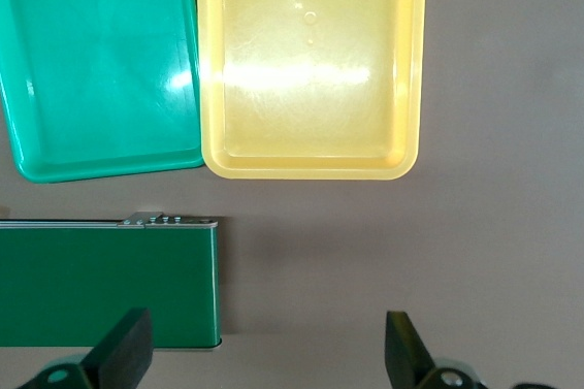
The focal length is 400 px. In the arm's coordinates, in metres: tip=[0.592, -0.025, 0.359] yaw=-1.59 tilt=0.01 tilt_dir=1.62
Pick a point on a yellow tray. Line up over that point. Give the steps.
Yellow tray: at (313, 60)
Going straight down, the gripper lands at: (290, 188)
Gap right in the image ≈ 0.031 m
Gap up in the image ≈ 0.163 m
Image right, in the arm's axes = (cos(yaw), sin(yaw)) = (cos(-1.59), sin(-1.59)) = (-0.019, -1.000)
Image up, in the arm's axes = (-sin(yaw), cos(yaw)) = (1.000, -0.019)
Move = gap right × image right + gap up × image up = 0.031 × (-0.019, -1.000) + 0.163 × (1.000, -0.019) = (0.162, -0.034) m
Target = tip + move = (0.592, -0.025) + (0.162, -0.034) = (0.754, -0.059) m
Distance to move = √(0.162² + (-0.034)²) = 0.166 m
Lined up before moving (within 0.02 m)? 0.166 ≥ 0.02, so no
